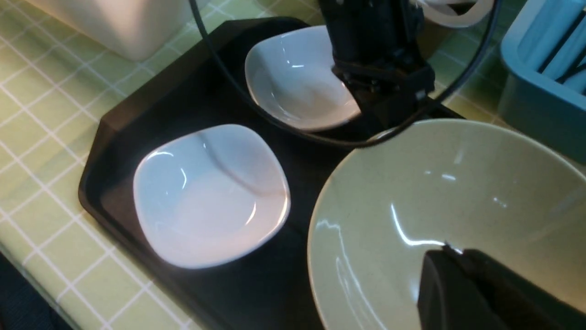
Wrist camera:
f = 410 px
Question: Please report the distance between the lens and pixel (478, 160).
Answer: 35.1 cm

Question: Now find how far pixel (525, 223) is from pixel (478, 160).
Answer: 6.2 cm

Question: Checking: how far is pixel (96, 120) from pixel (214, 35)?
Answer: 14.3 cm

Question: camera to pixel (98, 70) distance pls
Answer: 43.3 cm

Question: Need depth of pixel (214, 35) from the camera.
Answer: 42.6 cm

